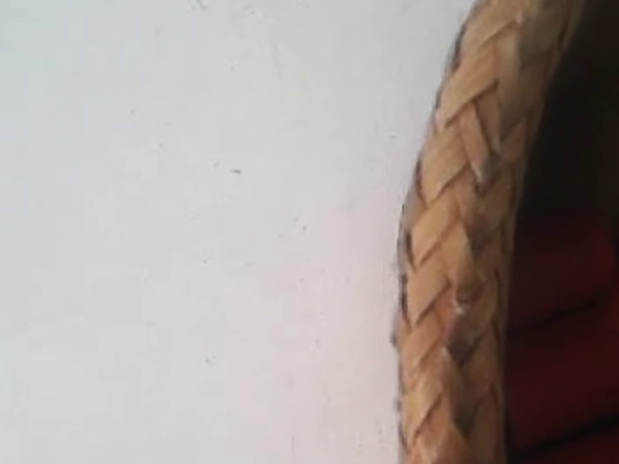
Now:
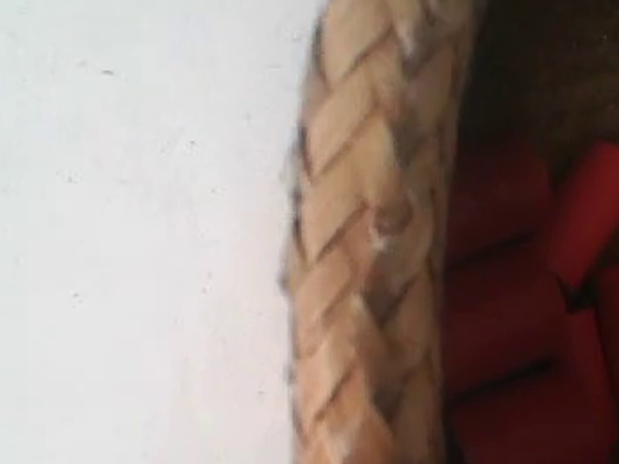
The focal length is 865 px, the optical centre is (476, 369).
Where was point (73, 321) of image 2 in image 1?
[204, 384]
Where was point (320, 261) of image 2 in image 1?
[418, 324]
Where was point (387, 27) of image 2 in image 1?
[464, 164]
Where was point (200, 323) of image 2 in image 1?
[309, 384]
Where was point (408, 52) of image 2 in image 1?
[479, 179]
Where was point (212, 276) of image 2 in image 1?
[320, 343]
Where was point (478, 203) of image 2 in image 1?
[550, 275]
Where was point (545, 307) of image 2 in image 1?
[613, 366]
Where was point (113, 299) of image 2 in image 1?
[237, 364]
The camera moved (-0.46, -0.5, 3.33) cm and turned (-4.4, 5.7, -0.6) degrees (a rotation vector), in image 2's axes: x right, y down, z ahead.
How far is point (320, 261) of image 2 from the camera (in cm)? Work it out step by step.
Match in image 1: (418, 324)
Lens distortion: small
Corrected for the turn = (418, 324) rotated by (4.4, -5.7, 0.6) degrees = (331, 255)
Parallax in x = 331 − 320 = 11 px
Pixels from centre = 331 − 476 = -145 px
Depth = (focal length × move right − pixels from centre × move ahead) / parallax = (865 × (-0.46) − (-145) × 3.33) / 11 = (-397.9 − (-482.85)) / 11 = 84.95 / 11 = 7.7 cm
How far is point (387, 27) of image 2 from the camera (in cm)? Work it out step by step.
Match in image 1: (464, 164)
Lens distortion: small
Corrected for the turn = (464, 164) rotated by (4.4, -5.7, 0.6) degrees = (379, 90)
Parallax in y = 90 − 27 = 63 px
Pixels from centre = 90 − 369 = -279 px
Depth = (focal length × move down − pixels from centre × move ahead) / parallax = (865 × (-0.5) − (-279) × 3.33) / 63 = (-432.5 − (-929.07)) / 63 = 496.57 / 63 = 7.9 cm
